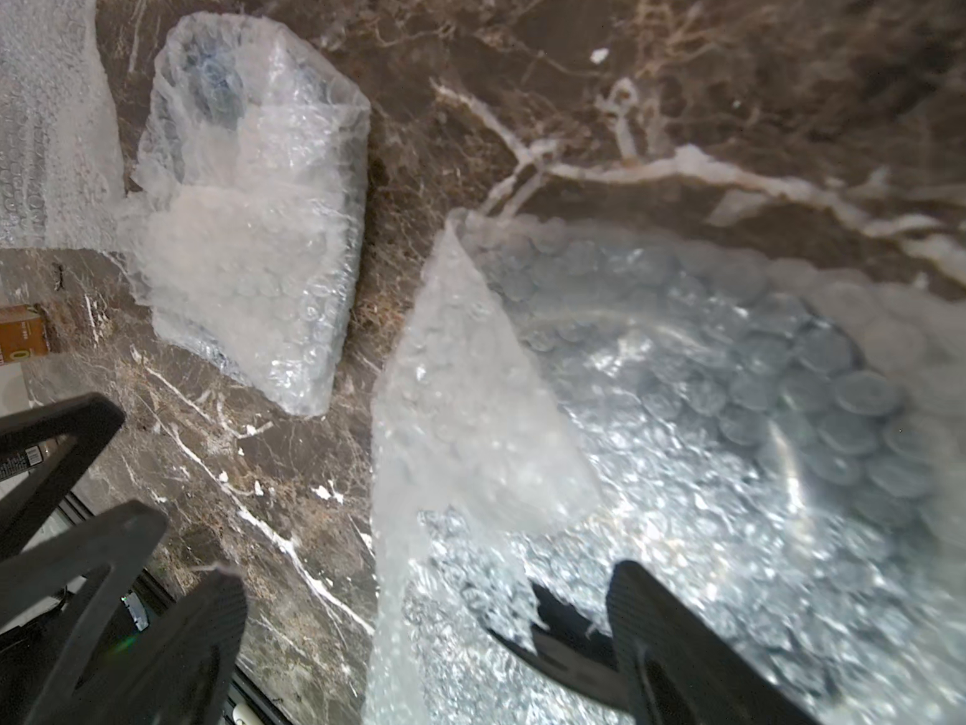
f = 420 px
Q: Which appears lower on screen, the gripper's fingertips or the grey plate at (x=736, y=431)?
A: The gripper's fingertips are lower in the photo.
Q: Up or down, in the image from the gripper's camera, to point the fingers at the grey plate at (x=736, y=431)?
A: Move up in the image.
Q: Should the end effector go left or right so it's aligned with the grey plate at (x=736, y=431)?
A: The grey plate at (x=736, y=431)? right.
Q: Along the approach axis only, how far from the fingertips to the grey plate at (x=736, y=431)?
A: Roughly 2.6 centimetres.
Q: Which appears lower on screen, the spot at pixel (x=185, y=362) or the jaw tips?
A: In the image, the jaw tips appear lower than the spot at pixel (x=185, y=362).
